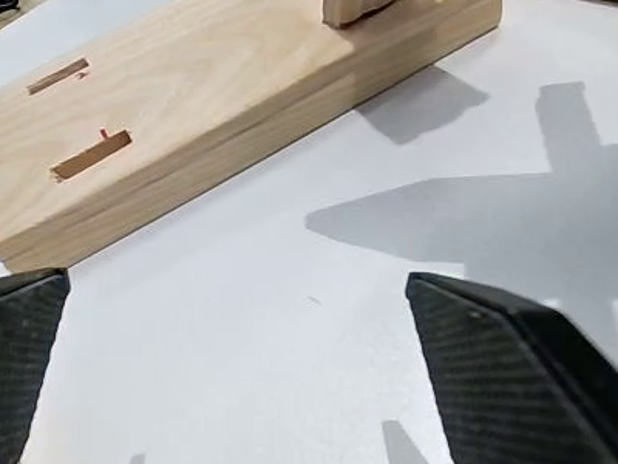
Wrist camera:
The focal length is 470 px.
Give the depth of pixel (348, 160) relative to the camera.
(A) 20.2 cm (B) 12.7 cm (C) 8.0 cm
Answer: (A)
Tell me the distance from the viewpoint to pixel (399, 17).
(A) 21.7 cm (B) 11.2 cm
Answer: (A)
Given pixel (586, 42) and pixel (264, 285), return the one farther from the camera.
(A) pixel (586, 42) (B) pixel (264, 285)
Answer: (A)
How much greater is the camera distance to pixel (433, 285) than to pixel (578, 384)?
(A) 3.3 cm (B) 2.1 cm (C) 1.3 cm
Answer: (A)
Estimate how far from the lens pixel (206, 367) is.
(A) 15.0 cm (B) 31.9 cm
Answer: (A)
In three-dimensional space, how far apart are pixel (348, 160) and pixel (433, 285)?
(A) 11.6 cm (B) 18.6 cm
Answer: (A)
